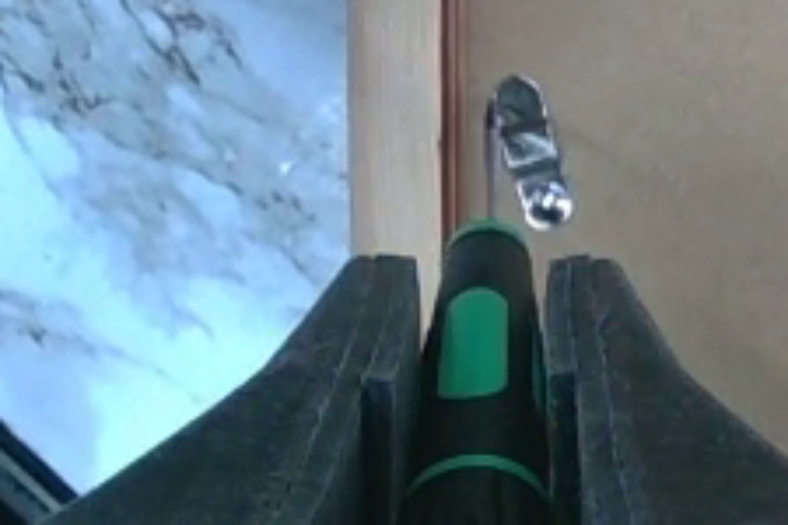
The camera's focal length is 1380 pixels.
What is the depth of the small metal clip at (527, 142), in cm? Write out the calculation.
Real size ≈ 2.2 cm
Edges: (525, 78), (531, 224)
Size in pixels = √((531 − 525)² + (224 − 78)²) = 146 px
Depth = focal length × real size ÷ size in pixels = 1380 × 2.2 ÷ 146 = 20.8 cm
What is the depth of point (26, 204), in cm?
23.5
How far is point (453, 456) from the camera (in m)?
0.096
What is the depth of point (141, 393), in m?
0.234
